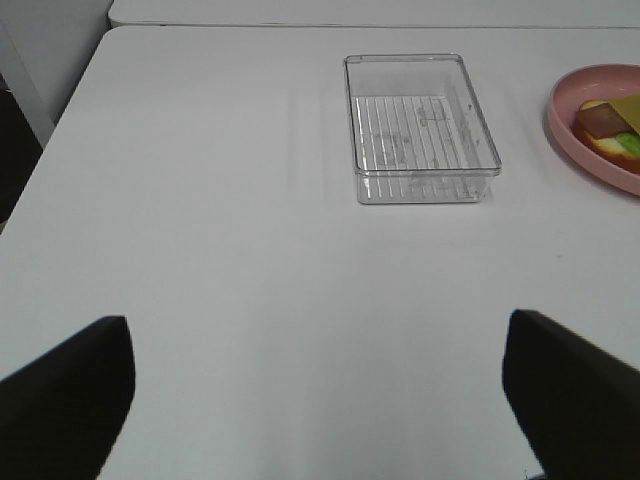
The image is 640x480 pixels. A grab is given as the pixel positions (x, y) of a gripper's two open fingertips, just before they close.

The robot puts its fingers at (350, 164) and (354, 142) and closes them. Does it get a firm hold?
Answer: No

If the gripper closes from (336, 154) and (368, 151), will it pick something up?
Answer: Yes

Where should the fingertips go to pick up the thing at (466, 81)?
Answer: [[448, 133], [493, 131]]

